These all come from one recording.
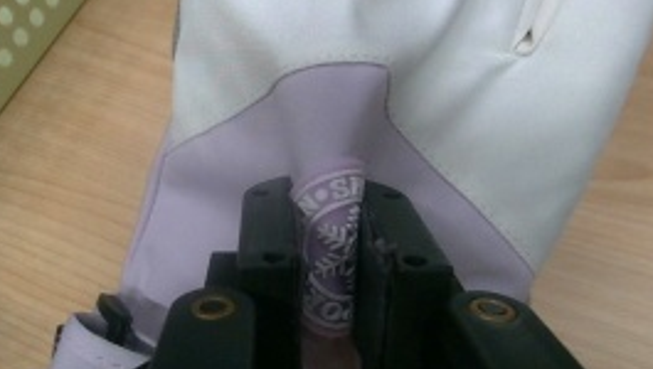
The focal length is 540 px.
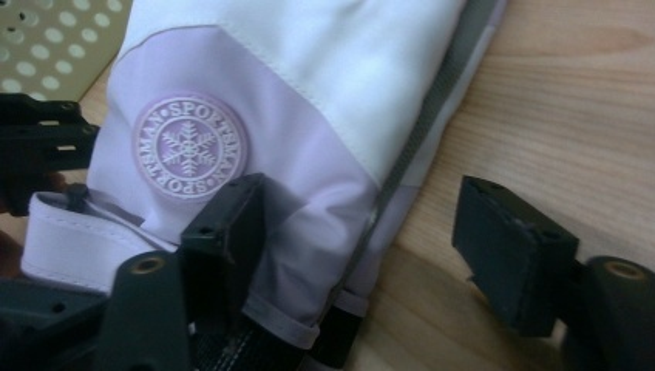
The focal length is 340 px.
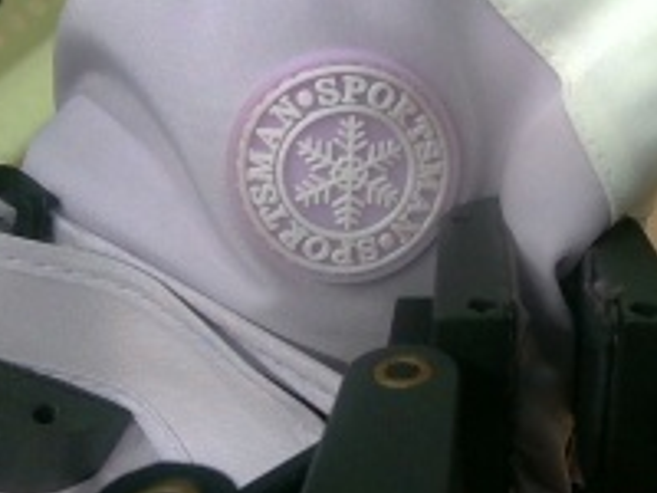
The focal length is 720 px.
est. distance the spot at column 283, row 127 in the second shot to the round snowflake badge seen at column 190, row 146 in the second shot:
1 inch.
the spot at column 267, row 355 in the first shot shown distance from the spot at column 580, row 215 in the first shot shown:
8 inches.
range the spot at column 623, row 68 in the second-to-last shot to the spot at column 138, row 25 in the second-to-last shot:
6 inches.
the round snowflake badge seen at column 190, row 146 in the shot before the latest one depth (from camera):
4 inches.
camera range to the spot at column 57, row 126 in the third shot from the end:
11 inches.
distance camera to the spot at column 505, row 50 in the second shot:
5 inches.
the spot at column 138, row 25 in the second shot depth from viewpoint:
4 inches.
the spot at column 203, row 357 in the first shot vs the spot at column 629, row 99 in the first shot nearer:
The spot at column 203, row 357 in the first shot.
